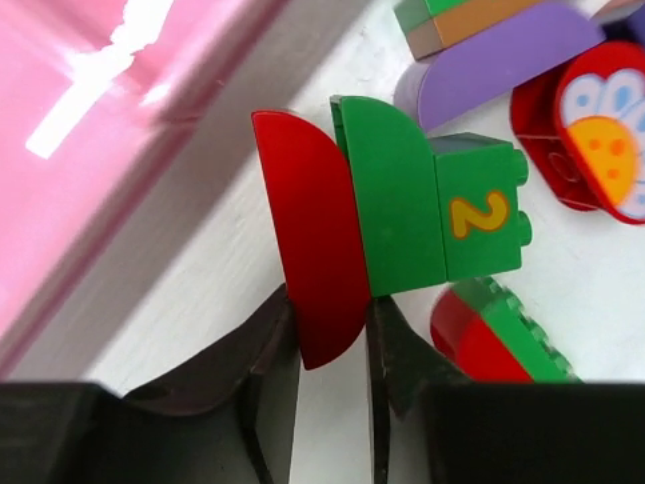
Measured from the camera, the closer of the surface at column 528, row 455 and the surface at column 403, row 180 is the surface at column 528, row 455.
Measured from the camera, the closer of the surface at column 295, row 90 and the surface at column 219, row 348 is the surface at column 219, row 348.
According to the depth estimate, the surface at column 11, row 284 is 18 centimetres from the camera.
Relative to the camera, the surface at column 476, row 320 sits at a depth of 17 centimetres.
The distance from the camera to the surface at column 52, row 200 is 18 centimetres.
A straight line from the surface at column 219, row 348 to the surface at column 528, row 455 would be 7 centimetres long.
